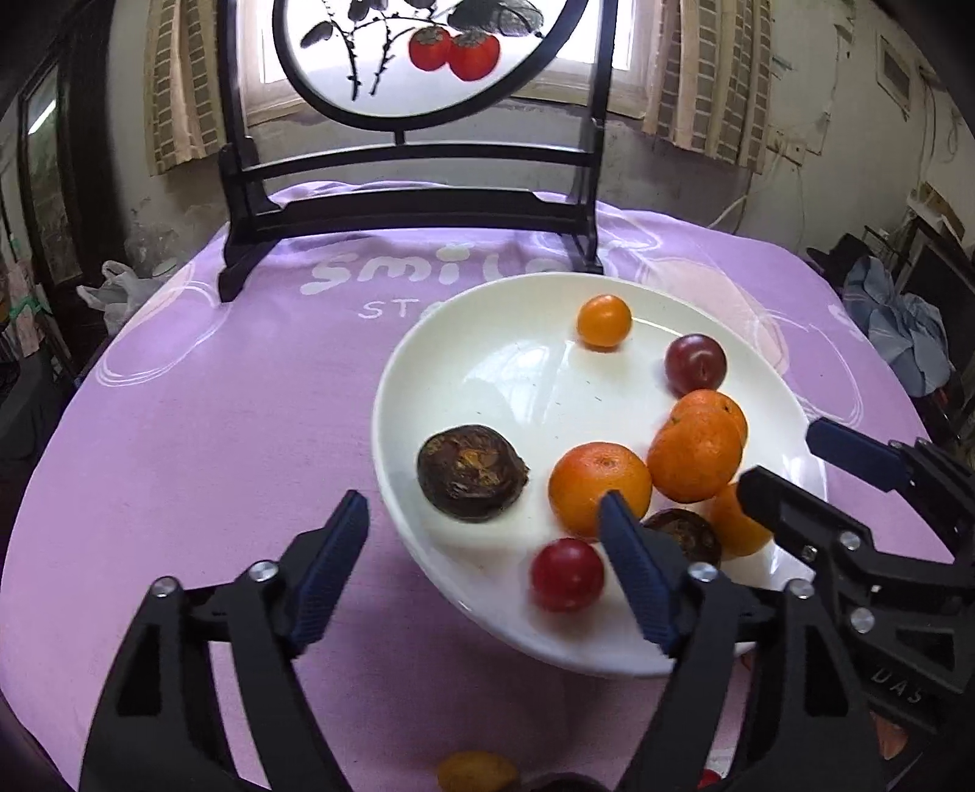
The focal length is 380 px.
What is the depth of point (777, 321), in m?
0.282
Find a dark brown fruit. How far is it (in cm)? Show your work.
Position in the image: (472, 474)
Edges: (439, 433), (500, 511)
Size in the image = sqrt((500 - 439)^2 + (511 - 433)^2) = 99 px
Actual size: about 4.1 cm
Depth = focal length * actual size / size in the image = 380 * 4.1 / 99 = 15.7 cm
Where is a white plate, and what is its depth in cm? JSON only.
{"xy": [499, 359], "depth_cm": 22.9}
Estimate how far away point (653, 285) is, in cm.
30.5
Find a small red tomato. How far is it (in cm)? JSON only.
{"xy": [567, 570], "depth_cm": 12.2}
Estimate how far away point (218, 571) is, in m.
0.133
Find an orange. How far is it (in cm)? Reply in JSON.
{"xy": [594, 468], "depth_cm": 14.1}
